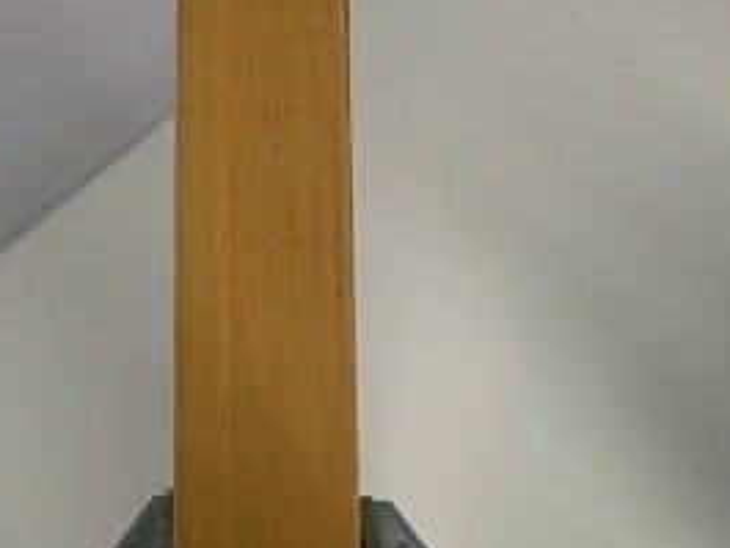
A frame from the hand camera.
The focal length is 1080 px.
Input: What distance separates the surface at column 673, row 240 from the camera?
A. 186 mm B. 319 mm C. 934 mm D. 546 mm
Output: D. 546 mm
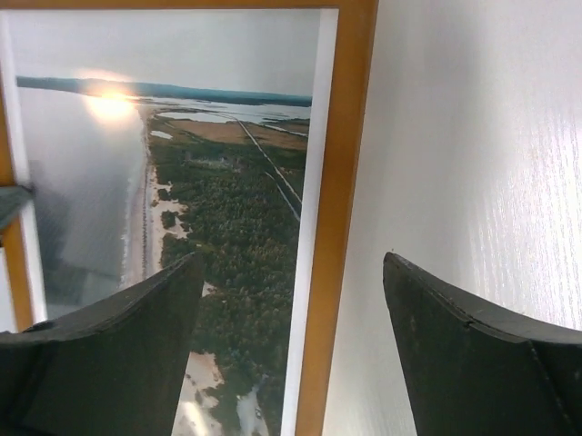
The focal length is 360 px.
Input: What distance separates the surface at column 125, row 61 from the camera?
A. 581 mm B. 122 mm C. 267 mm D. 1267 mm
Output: C. 267 mm
